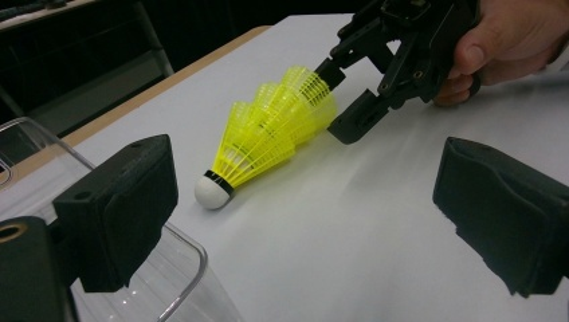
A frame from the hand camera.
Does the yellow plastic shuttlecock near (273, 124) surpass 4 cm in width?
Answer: Yes
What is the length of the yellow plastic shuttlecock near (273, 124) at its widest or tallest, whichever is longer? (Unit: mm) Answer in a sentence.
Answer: Measured end to end, the yellow plastic shuttlecock near (273, 124) is approximately 116 mm.
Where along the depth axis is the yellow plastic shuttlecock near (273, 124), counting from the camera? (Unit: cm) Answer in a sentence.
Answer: The yellow plastic shuttlecock near (273, 124) has a depth from the camera of 22.8 cm.
